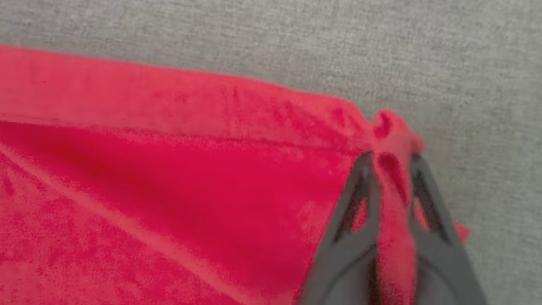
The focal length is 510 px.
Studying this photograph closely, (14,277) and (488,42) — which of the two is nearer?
(488,42)

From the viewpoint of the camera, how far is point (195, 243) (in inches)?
7.04

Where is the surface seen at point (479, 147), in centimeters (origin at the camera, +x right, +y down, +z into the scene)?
(7.0, -0.2, 16.3)

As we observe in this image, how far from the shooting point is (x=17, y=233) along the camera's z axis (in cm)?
19.8

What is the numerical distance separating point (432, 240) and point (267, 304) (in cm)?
10.3

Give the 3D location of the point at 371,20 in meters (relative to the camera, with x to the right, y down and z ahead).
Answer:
(0.035, -0.047, 0.174)

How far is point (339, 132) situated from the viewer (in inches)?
6.35

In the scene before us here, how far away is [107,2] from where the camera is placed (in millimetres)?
198

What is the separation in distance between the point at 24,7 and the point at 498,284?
198mm

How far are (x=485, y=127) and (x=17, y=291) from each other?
0.566 ft

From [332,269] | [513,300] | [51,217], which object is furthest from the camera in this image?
[51,217]

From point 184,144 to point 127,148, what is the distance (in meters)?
0.020

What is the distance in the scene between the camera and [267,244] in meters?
0.173

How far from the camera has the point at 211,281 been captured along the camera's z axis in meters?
0.175

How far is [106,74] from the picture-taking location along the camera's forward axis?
0.189 metres

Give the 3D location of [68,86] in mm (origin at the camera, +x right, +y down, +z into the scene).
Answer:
(-68, -23, 190)

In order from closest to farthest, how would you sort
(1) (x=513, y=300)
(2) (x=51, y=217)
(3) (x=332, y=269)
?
(3) (x=332, y=269)
(1) (x=513, y=300)
(2) (x=51, y=217)

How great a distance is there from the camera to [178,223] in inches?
7.13

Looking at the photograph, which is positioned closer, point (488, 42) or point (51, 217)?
point (488, 42)

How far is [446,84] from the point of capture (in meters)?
0.166

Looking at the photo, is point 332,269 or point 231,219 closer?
point 332,269

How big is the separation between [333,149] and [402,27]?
0.167ft

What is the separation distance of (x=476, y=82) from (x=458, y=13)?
0.025m
